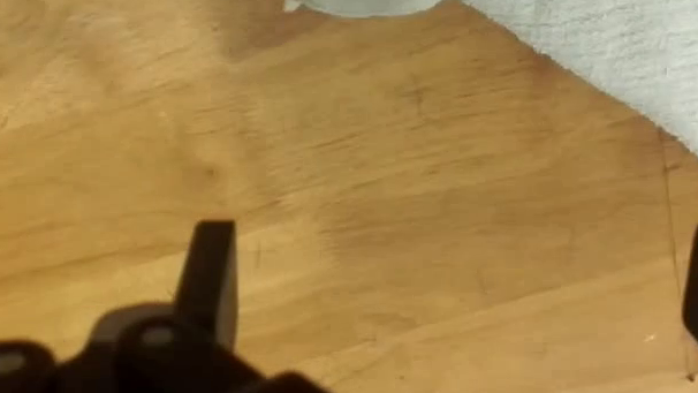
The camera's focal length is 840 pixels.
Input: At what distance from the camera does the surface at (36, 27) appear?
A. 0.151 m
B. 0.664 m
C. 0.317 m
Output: C.
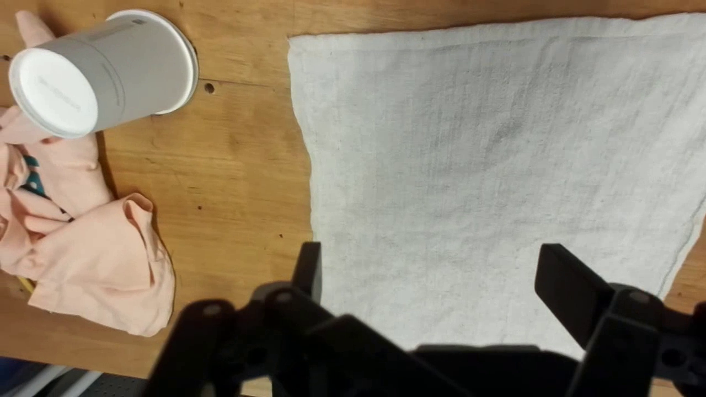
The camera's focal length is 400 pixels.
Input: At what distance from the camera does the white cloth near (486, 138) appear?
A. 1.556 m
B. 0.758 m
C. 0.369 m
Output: C.
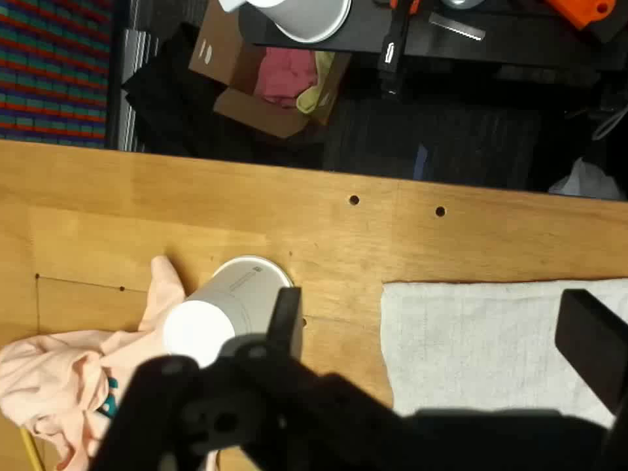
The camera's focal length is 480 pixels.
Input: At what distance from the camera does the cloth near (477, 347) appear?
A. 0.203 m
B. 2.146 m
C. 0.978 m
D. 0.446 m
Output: D.
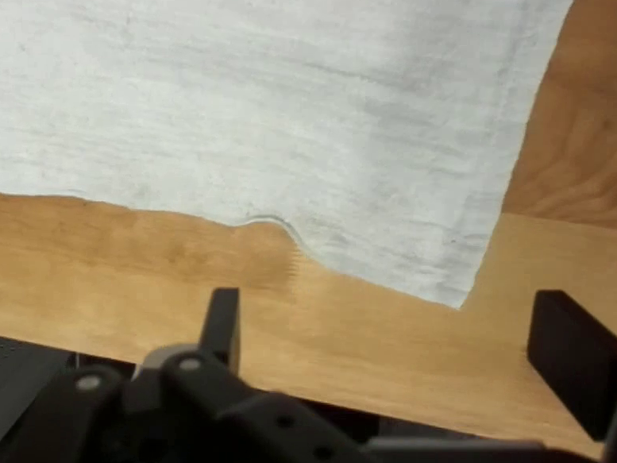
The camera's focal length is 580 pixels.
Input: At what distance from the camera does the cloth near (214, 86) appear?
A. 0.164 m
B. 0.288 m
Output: B.
